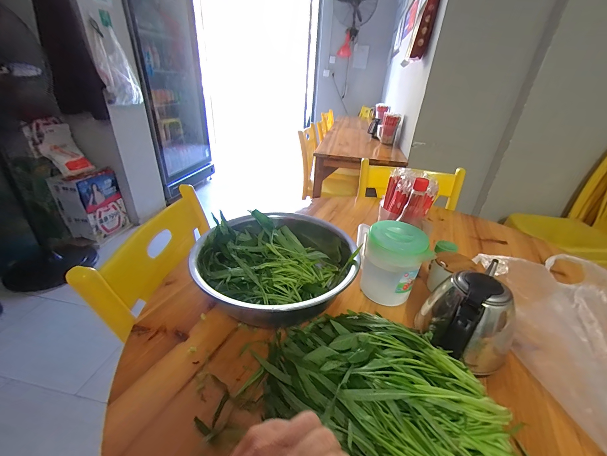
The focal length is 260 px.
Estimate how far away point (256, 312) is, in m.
0.502
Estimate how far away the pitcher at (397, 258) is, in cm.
57.0
